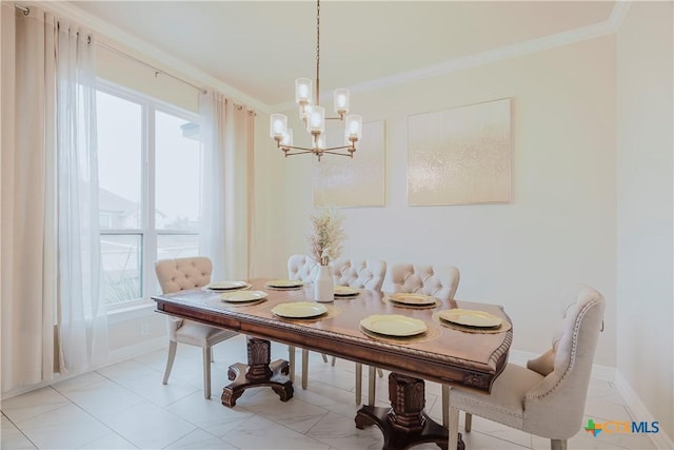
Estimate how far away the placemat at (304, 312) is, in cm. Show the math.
Edge pixels: (270, 310), (339, 311)
Actual size ~ 36.4 cm
Size in the image = sqrt((339 - 270)**2 + (311 - 310)**2) = 69 px
Focal length ~ 320 px
Distance = focal length * actual size / size in the image = 320 * 36.4 / 69 = 168.8 cm
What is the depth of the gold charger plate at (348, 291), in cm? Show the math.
Edge pixels: (334, 291), (360, 291)
Actual size ~ 18.6 cm
Size in the image = 360 - 334 = 26 px
Distance = focal length * actual size / size in the image = 320 * 18.6 / 26 = 228.9 cm
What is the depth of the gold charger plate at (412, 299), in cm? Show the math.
Edge pixels: (388, 297), (436, 301)
Actual size ~ 31.0 cm
Size in the image = sqrt((436 - 388)**2 + (301 - 297)**2) = 48 px
Distance = focal length * actual size / size in the image = 320 * 31.0 / 48 = 206.7 cm
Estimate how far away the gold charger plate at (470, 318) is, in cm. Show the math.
Edge pixels: (437, 315), (502, 321)
Actual size ~ 33.0 cm
Size in the image = sqrt((502 - 437)**2 + (321 - 315)**2) = 65 px
Distance = focal length * actual size / size in the image = 320 * 33.0 / 65 = 162.5 cm
